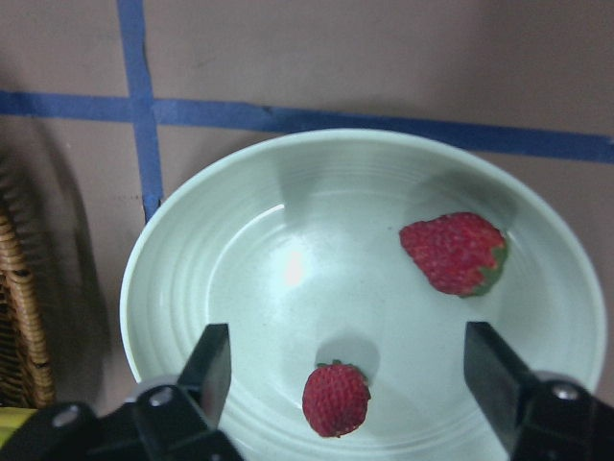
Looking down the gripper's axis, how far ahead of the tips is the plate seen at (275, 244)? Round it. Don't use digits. three centimetres
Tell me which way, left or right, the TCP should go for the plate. left
